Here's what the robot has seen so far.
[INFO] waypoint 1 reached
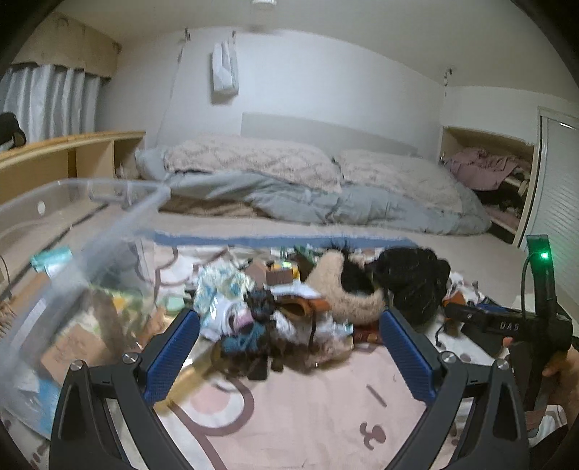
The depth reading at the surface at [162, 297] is 13.6 inches.
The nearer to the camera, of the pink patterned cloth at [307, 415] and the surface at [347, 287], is the pink patterned cloth at [307, 415].
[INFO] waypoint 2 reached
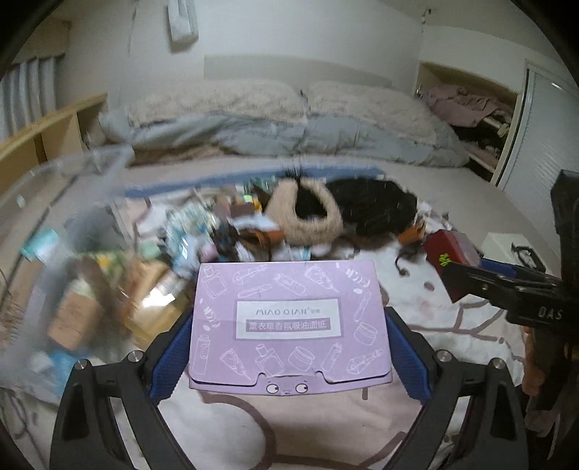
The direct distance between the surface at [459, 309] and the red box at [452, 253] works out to 10.2 inches.
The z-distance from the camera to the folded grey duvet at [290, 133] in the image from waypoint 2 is 28.3 inches.
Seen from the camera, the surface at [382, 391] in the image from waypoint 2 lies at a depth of 8.3 inches.
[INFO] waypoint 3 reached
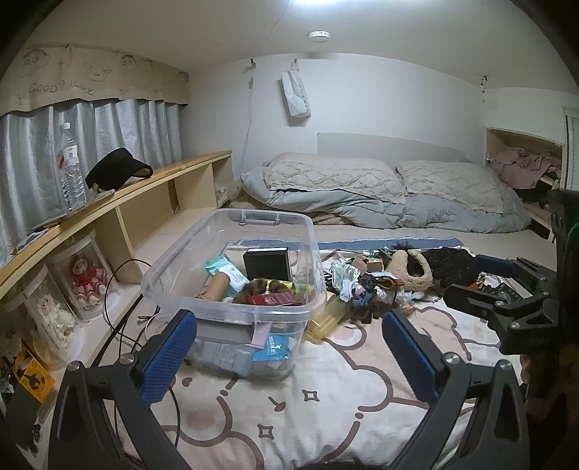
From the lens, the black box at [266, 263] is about 22.5 inches away.
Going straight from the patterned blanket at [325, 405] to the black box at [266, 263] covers 14.6 inches.
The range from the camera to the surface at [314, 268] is 13.5 inches.
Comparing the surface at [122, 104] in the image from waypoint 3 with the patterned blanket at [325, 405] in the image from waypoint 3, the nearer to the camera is the patterned blanket at [325, 405] in the image from waypoint 3.
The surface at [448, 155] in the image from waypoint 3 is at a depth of 46.6 inches.
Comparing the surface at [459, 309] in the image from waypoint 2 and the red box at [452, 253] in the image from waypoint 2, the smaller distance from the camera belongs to the red box at [452, 253] in the image from waypoint 2.
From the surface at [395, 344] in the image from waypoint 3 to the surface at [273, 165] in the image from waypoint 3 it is 43.0 inches.
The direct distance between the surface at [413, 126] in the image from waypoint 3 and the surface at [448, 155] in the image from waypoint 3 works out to 13.7 inches.
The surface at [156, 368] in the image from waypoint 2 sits 2.6 inches from the camera.
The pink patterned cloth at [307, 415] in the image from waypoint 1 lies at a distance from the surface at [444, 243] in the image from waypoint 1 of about 32.9 inches.
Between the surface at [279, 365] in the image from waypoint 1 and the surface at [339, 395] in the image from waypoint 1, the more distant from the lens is the surface at [279, 365] in the image from waypoint 1.
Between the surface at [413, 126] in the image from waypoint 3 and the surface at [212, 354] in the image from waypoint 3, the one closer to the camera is the surface at [212, 354] in the image from waypoint 3.
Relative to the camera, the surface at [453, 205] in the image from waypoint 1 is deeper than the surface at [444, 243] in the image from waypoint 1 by 5.2 inches.
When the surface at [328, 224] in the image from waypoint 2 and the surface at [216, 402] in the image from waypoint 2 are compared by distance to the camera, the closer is the surface at [216, 402] in the image from waypoint 2.
